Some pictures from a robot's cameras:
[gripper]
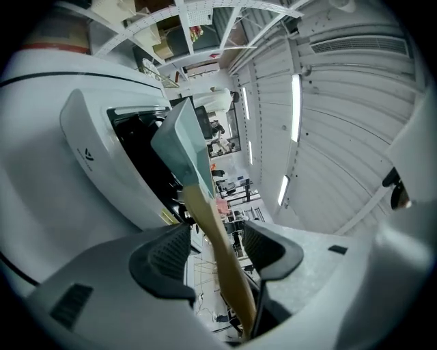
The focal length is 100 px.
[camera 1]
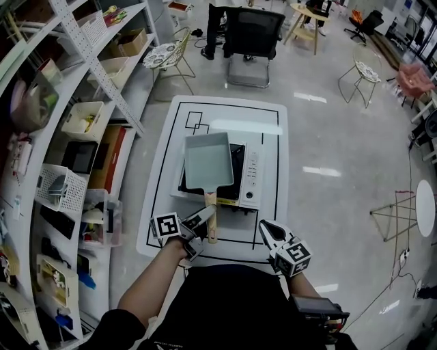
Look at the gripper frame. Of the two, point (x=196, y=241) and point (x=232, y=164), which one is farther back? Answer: Point (x=232, y=164).
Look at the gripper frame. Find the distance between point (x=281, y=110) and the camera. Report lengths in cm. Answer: 232 centimetres.
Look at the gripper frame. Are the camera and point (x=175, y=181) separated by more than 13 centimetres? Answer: Yes.
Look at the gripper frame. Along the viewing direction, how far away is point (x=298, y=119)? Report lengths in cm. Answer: 142 centimetres.
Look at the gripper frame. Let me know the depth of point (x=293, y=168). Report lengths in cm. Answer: 248 centimetres.
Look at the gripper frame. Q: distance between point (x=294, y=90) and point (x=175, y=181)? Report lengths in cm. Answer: 221 centimetres.
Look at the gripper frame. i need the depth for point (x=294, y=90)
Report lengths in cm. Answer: 121 centimetres.
